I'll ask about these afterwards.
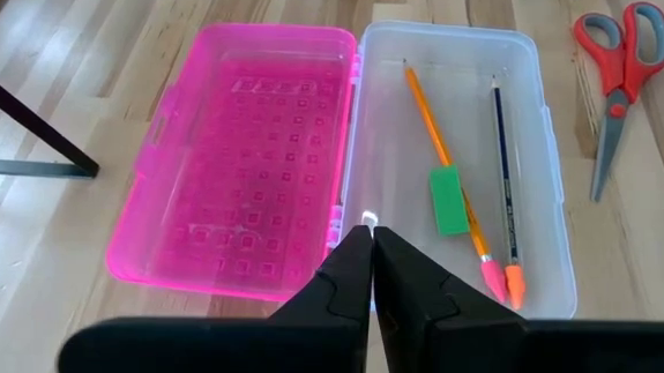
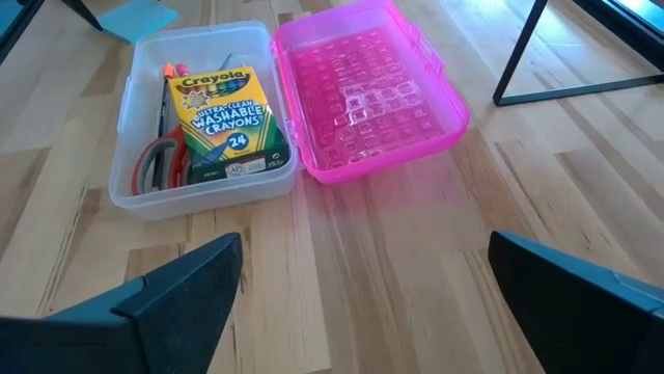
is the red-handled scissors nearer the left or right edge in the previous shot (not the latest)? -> right
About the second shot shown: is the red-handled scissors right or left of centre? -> left
